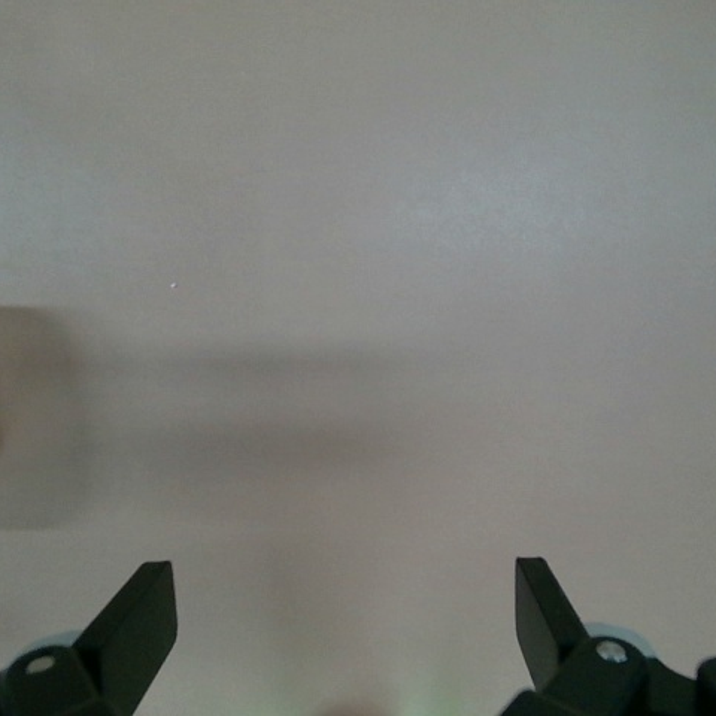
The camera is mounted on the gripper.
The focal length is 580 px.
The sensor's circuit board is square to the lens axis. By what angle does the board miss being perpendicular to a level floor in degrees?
79°
